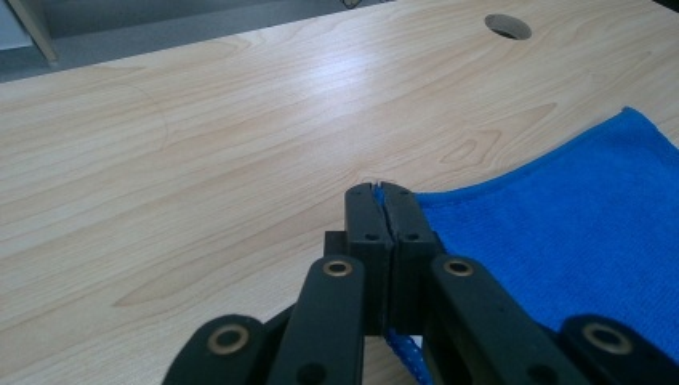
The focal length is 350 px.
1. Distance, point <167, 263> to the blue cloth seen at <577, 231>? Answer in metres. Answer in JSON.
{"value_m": 0.228}
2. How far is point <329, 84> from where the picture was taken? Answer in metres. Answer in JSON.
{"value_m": 0.262}
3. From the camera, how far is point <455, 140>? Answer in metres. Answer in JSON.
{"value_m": 0.242}
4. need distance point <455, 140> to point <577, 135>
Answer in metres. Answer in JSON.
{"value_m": 0.102}
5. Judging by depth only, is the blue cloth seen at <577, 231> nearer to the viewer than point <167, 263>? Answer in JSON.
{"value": false}
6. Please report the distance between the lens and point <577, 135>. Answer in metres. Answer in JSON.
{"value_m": 0.262}
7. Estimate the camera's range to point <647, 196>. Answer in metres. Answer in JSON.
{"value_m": 0.226}
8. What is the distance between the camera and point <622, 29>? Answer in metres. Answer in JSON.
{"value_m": 0.379}
